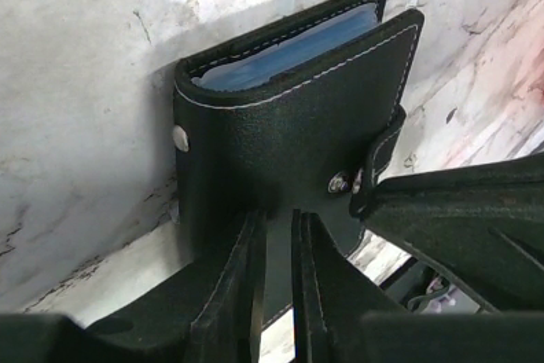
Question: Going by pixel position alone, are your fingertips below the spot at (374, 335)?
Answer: no

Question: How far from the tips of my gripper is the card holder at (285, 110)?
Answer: about 4.0 centimetres

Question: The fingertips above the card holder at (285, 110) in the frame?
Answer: no

